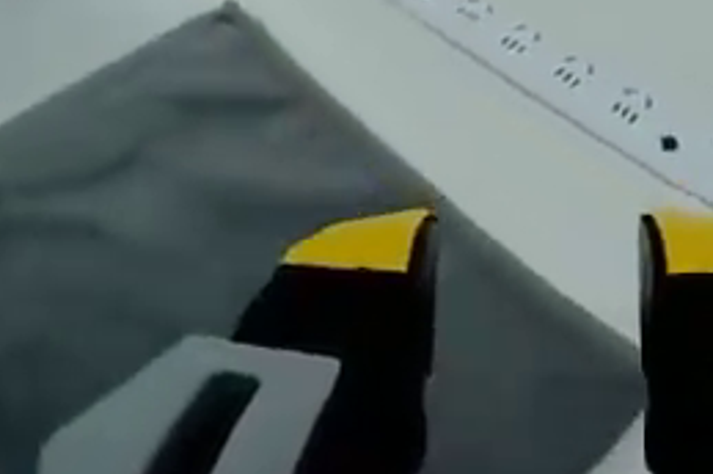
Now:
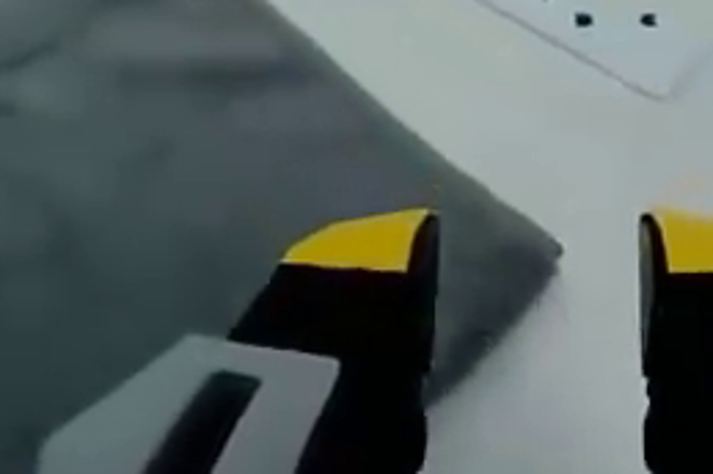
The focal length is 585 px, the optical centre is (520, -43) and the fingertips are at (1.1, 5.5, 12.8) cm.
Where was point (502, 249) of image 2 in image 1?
[564, 373]
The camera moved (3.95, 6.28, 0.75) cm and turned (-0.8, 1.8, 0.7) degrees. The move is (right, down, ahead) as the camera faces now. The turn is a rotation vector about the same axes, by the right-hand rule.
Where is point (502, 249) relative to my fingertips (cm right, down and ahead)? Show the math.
Same point in image 1: (564, 373)
Lens distortion: too large to triangulate
Depth ≈ 19.5 cm
Right of the camera ≈ -0.7 cm
Down from the camera ≈ 10.7 cm
From the fingertips = (right, down, depth) - fingertips = (-0.7, 10.7, 19.5) - (1.1, 5.5, 12.8) = (-1.8, 5.2, 6.7) cm
Would closing now pinch that exact spot? no
